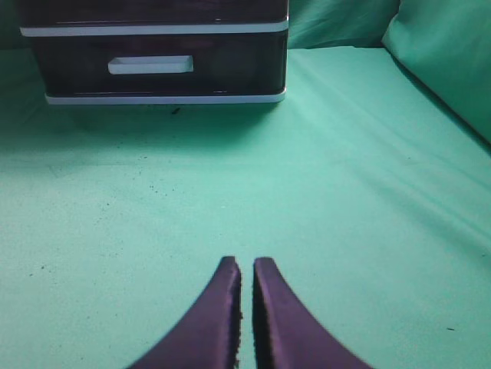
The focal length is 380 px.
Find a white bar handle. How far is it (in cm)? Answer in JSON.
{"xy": [139, 64], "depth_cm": 42.3}
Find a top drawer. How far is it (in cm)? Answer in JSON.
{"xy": [38, 13], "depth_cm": 41.1}
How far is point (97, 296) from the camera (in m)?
0.253
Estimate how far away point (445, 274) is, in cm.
26.1
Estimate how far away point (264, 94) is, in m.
0.456
